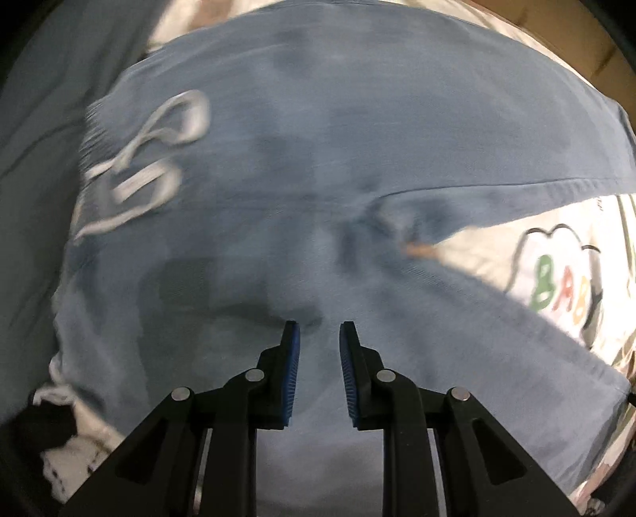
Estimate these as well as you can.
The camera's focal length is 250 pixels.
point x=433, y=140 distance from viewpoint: 5 inches
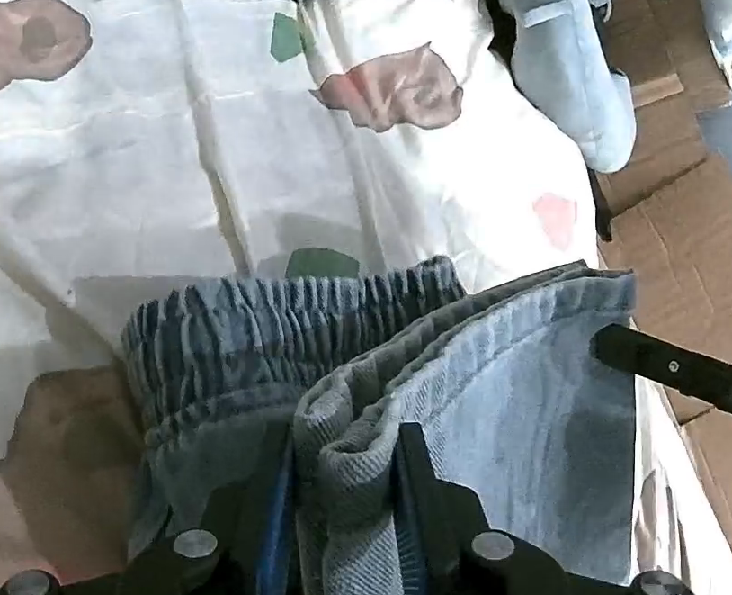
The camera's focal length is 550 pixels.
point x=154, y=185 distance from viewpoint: 10 inches
